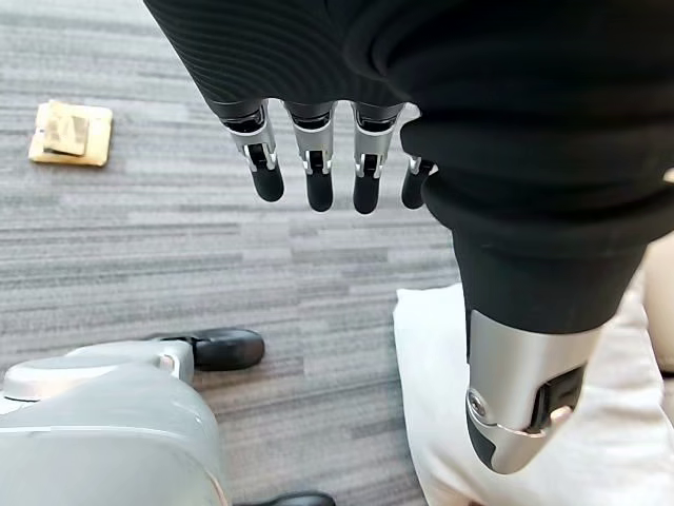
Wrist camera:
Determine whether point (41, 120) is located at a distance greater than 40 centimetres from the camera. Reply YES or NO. YES
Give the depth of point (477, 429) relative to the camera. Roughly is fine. 8 centimetres
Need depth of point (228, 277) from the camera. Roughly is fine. 58 centimetres
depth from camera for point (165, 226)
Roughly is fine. 58 centimetres
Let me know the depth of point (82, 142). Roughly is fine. 56 centimetres
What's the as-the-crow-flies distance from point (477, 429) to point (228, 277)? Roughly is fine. 56 centimetres
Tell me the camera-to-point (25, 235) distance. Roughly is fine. 51 centimetres
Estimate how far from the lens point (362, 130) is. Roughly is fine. 15 centimetres
